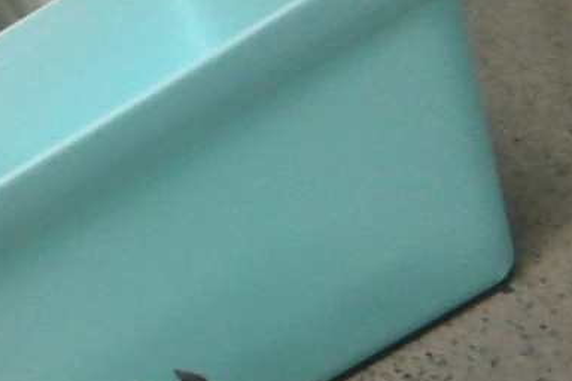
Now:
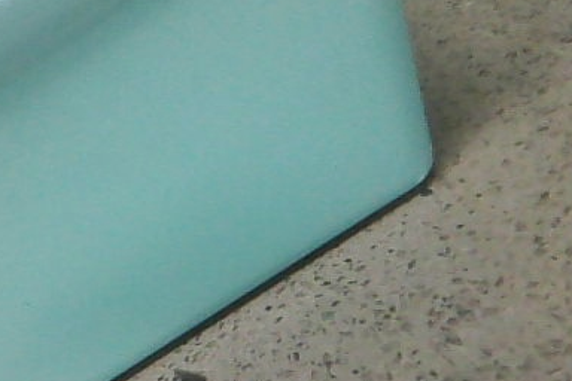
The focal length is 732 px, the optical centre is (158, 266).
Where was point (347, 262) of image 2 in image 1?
[428, 356]
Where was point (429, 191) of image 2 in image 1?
[511, 289]
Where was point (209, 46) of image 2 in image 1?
[302, 154]
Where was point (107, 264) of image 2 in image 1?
[196, 350]
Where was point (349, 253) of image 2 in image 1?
[429, 347]
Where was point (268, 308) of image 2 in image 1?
out of view
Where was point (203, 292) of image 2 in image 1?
[284, 379]
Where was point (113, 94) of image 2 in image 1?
[212, 195]
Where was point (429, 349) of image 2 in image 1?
out of view
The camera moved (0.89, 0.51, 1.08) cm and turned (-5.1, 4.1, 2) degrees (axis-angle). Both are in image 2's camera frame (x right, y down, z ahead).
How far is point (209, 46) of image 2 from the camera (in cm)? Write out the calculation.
In image 1: (302, 154)
Lens distortion: small
Corrected for the turn = (302, 154) rotated by (5.1, -4.1, -2) degrees = (245, 84)
Disparity in y = 84 − 46 = 38 px
Pixels from centre = 84 − 266 = -182 px
Depth = (focal length × move down − pixels from centre × move ahead) ÷ disparity = (732 × 0.51 − (-182) × 1.08) ÷ 38 = (373.32 − (-196.56)) ÷ 38 = 569.88 ÷ 38 = 15.0 cm
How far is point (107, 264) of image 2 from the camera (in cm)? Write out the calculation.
In image 1: (196, 350)
Lens distortion: small
Corrected for the turn = (196, 350) rotated by (5.1, -4.1, -2) degrees = (145, 284)
Disparity in x = 145 − 107 = 38 px
Pixels from centre = 145 − 158 = -13 px
Depth = (focal length × move right − pixels from centre × move ahead) ÷ disparity = (732 × 0.89 − (-13) × 1.08) ÷ 38 = (651.48 − (-14.04)) ÷ 38 = 665.52 ÷ 38 = 17.5 cm
